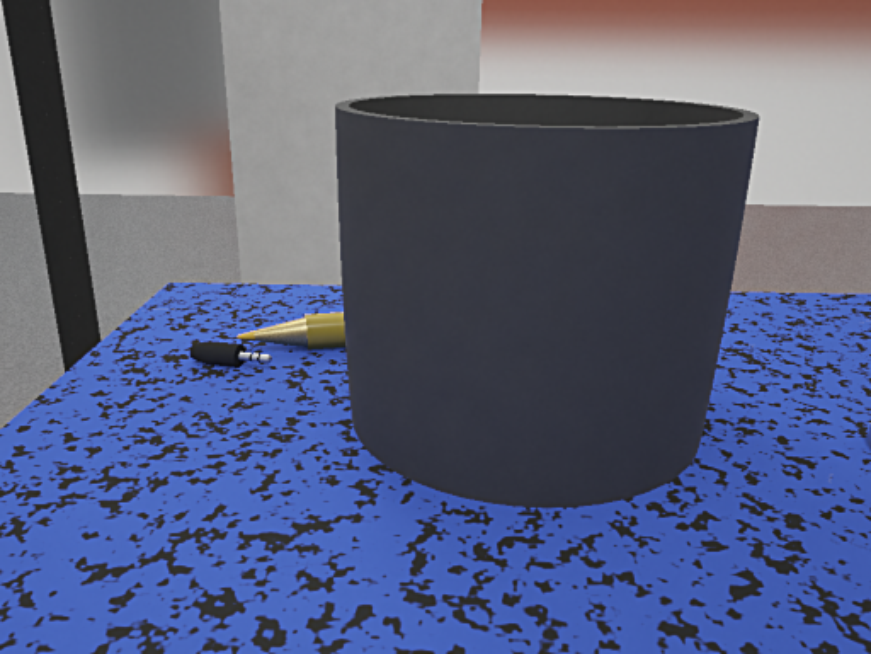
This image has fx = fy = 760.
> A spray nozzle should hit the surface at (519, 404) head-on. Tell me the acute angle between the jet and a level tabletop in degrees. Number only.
2
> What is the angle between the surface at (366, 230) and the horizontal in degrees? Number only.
89
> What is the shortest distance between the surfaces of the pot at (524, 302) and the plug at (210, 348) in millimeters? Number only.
43
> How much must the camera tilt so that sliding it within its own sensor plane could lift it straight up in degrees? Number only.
21
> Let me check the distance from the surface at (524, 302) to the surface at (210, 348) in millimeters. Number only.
165
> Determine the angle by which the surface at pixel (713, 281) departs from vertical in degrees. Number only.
1
